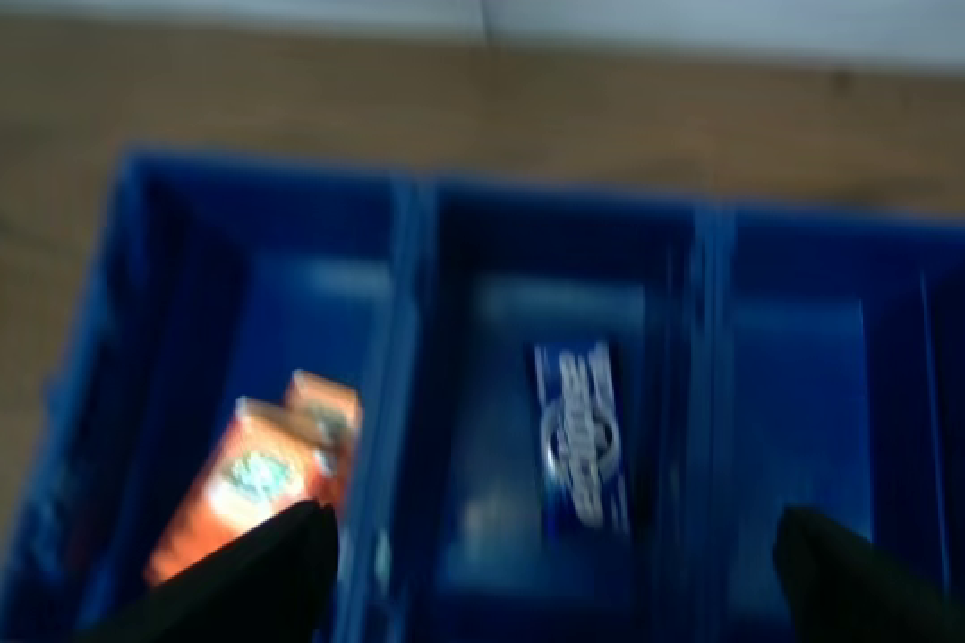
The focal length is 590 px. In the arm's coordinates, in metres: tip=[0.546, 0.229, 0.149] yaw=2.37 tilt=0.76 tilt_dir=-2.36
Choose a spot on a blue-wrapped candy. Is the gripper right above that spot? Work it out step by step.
Blue-wrapped candy: pixel (580, 437)
Going straight down, the gripper lands at: (557, 493)
Error right in the picture ≈ 0.009 m
Error up in the picture ≈ 0.021 m
Picture right, in the arm's axes = (cos(yaw), sin(yaw)) = (cos(2.37), sin(2.37)) = (-0.717, 0.697)
Picture up, in the arm's axes = (-sin(yaw), cos(yaw)) = (-0.697, -0.717)
Move = error right × picture right + error up × picture up = 0.009 × (-0.717, 0.697) + 0.021 × (-0.697, -0.717) = (-0.021, -0.009) m
Goal = tip + move = (0.546, 0.229) + (-0.021, -0.009) = (0.525, 0.220) m
Length of the move = √((-0.021)² + (-0.009)²) = 0.023 m
Lined up (within 0.02 m)? 0.023 ≥ 0.02, so no
